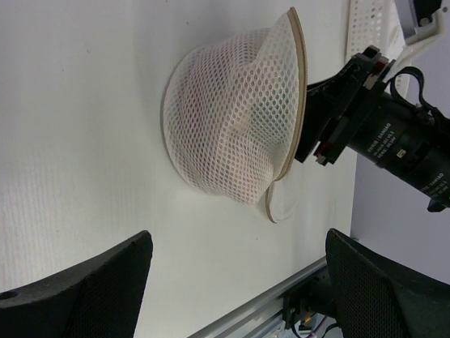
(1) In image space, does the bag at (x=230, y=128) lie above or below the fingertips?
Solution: Above.
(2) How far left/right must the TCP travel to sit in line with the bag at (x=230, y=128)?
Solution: 0.6cm left.
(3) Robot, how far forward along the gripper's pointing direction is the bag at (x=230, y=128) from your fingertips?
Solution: 13.1cm.
